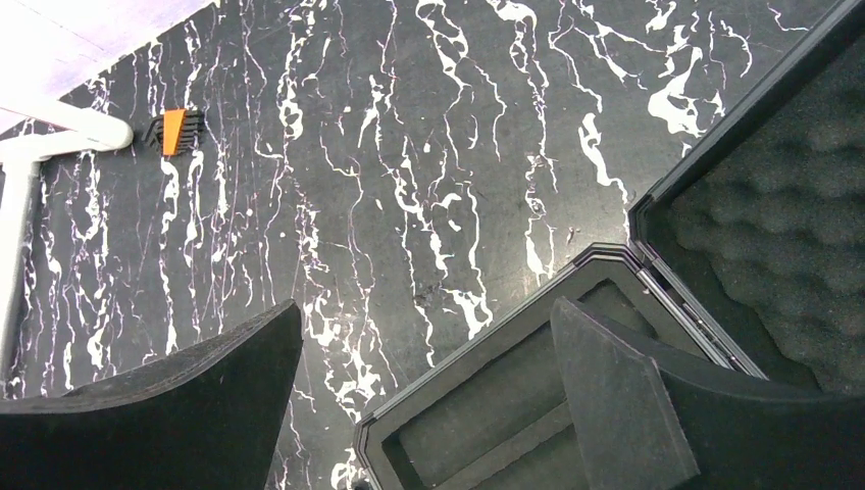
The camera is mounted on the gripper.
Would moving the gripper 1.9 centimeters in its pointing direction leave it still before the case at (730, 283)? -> Yes.
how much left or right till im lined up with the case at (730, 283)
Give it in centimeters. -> Right 14.6 centimeters.
